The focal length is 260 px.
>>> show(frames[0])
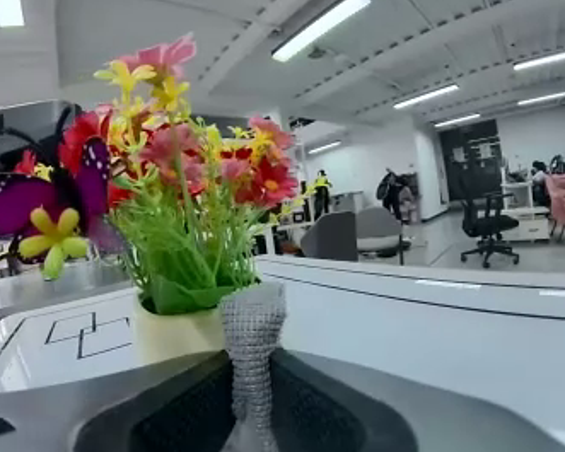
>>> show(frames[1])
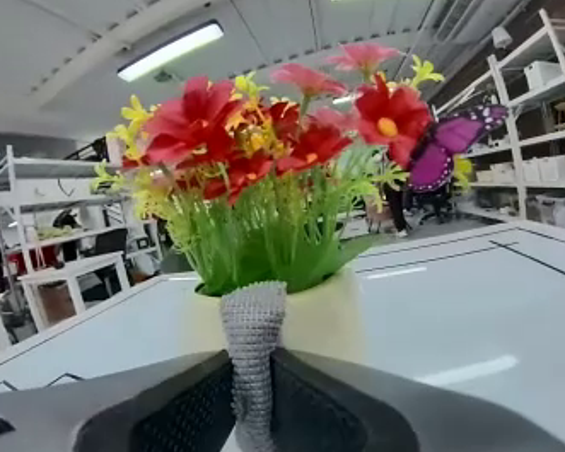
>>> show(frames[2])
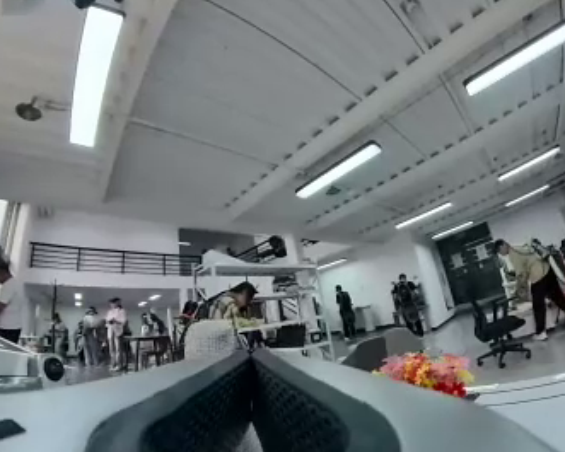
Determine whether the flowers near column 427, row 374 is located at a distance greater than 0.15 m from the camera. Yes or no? Yes.
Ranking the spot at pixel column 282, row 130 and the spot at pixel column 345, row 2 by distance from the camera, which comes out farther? spot at pixel column 282, row 130
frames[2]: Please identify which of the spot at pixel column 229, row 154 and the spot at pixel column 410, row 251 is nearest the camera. spot at pixel column 229, row 154
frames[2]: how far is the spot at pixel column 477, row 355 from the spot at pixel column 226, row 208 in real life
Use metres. 4.40
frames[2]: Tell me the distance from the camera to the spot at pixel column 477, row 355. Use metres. 2.96
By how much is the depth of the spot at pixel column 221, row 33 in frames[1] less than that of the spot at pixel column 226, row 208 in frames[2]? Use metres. 2.21
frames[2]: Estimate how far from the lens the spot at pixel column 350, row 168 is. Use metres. 2.90
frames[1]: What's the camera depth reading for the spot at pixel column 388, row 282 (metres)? 0.32
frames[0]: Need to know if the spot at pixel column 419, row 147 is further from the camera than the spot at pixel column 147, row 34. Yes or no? Yes.
